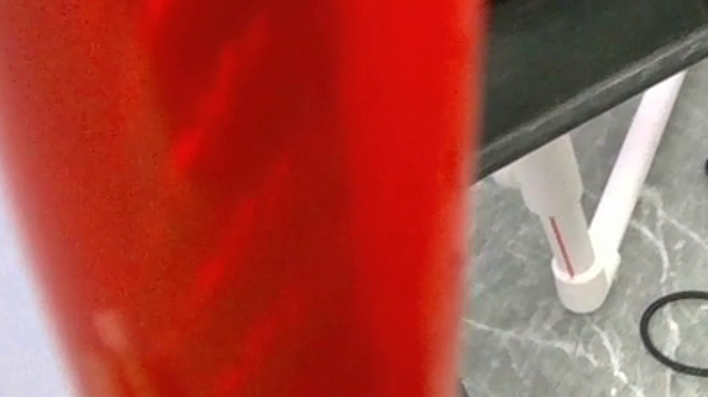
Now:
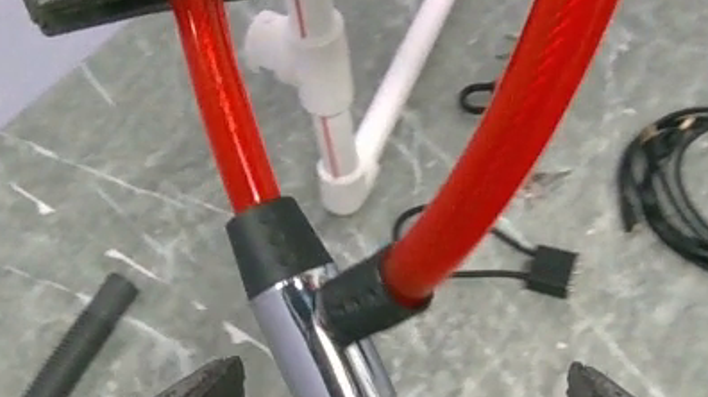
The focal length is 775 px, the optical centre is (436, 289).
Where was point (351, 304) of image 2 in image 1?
moved
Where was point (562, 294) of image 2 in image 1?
out of view
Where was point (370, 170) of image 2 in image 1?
[610, 264]
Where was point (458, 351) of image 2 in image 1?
out of view
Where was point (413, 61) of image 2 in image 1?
[649, 133]
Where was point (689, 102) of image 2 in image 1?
out of view
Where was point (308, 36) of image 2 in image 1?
hidden
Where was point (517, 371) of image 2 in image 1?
out of view
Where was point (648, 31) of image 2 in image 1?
out of view
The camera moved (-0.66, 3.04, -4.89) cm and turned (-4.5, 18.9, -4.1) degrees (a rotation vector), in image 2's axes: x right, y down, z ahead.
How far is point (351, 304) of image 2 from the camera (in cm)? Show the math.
In image 1: it moved, so can't triangulate
Estimated depth ≈ 17.9 cm
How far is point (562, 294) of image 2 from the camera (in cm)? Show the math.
In image 1: out of view, so can't triangulate
Estimated depth ≈ 55.3 cm
